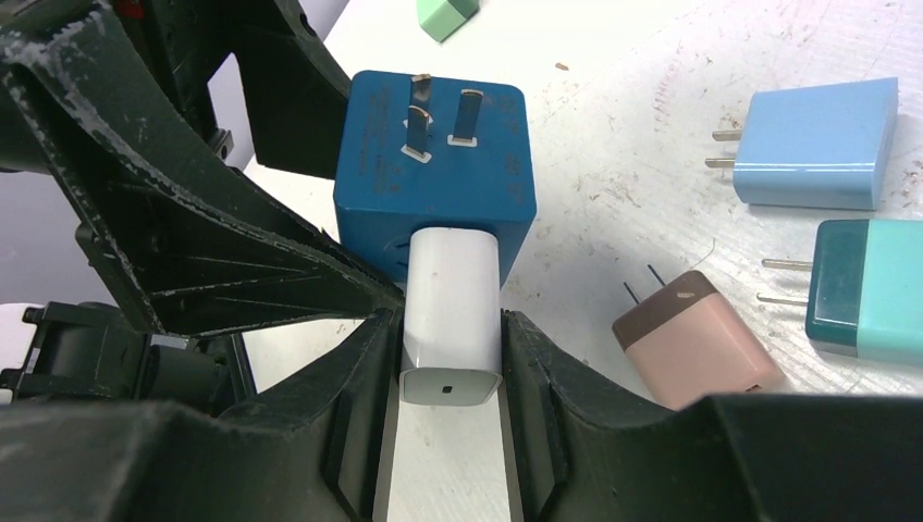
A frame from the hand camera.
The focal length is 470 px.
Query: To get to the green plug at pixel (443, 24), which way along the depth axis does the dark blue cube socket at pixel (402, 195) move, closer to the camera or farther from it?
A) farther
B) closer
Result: A)
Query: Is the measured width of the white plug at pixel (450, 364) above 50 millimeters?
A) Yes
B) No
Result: B)
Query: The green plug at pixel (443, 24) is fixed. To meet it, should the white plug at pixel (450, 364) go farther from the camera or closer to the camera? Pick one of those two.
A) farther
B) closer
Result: A)
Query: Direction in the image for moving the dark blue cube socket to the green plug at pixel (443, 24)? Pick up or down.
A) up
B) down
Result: A)
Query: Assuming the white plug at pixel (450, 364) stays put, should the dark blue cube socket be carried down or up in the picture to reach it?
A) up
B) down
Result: B)
